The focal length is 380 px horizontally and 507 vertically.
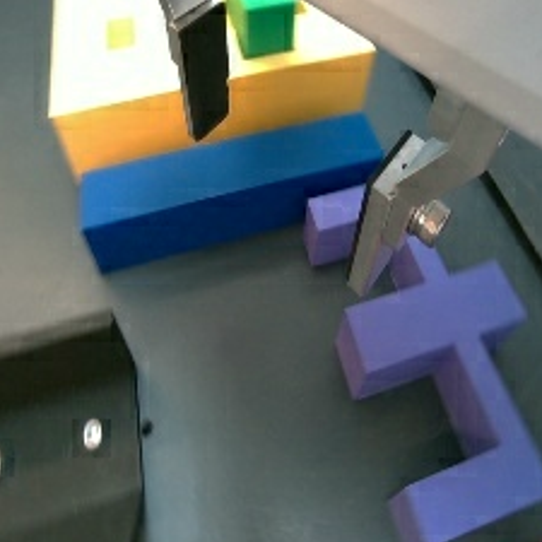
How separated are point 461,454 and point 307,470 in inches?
3.41

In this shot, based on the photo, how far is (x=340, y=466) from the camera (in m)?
0.205

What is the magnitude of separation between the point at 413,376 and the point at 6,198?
299 millimetres

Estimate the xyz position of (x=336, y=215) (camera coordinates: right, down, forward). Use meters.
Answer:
(0.041, -0.027, 0.241)

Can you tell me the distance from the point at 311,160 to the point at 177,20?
0.124 metres

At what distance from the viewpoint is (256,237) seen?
26.9 cm

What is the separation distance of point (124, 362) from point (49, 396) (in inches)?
1.68

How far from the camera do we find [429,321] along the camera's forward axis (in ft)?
0.695

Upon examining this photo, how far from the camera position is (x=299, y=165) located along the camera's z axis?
0.250m

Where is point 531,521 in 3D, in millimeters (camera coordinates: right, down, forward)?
(134, 97, 199)

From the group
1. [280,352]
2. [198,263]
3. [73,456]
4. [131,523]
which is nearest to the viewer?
[131,523]

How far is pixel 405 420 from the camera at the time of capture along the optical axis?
21.8 centimetres

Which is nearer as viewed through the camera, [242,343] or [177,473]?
[177,473]

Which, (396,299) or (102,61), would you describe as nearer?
(396,299)

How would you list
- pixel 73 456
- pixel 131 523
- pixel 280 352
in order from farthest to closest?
pixel 280 352 → pixel 73 456 → pixel 131 523

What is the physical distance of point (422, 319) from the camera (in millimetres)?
212

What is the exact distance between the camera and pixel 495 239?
0.910 feet

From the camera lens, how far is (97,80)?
0.827 feet

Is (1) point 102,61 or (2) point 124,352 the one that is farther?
(1) point 102,61

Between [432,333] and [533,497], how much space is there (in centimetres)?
6.9

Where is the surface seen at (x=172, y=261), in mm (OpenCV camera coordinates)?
(-68, -5, 256)

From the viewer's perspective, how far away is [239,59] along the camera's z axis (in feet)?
0.884
